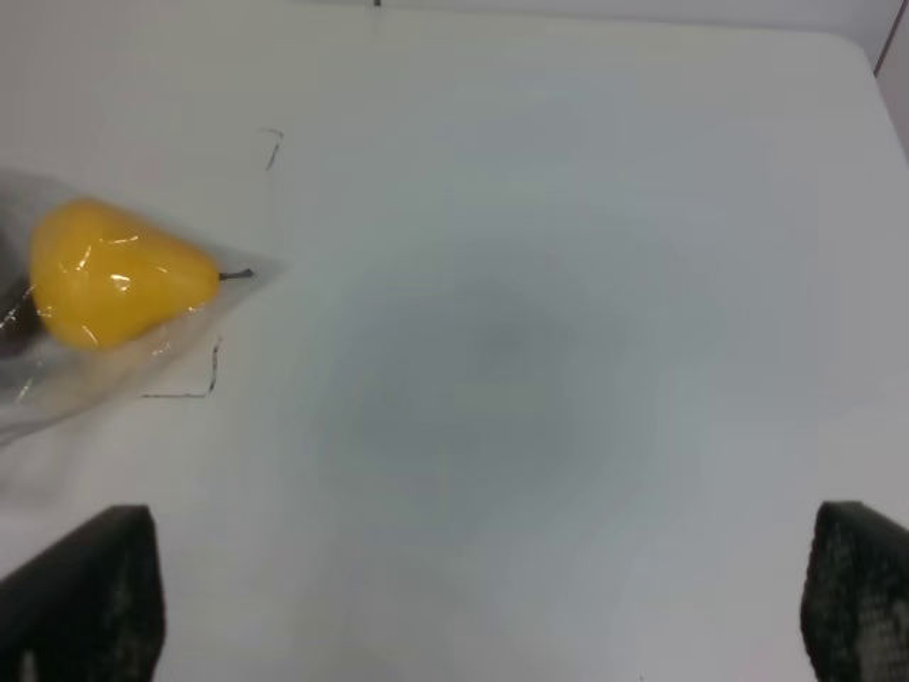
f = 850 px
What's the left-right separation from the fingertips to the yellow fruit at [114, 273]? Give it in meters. 0.176 meters to the left
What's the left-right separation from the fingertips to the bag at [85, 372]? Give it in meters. 0.202 meters to the left
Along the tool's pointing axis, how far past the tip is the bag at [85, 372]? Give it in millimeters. 328 millimeters
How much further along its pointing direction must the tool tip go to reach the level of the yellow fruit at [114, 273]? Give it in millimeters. 323 millimeters
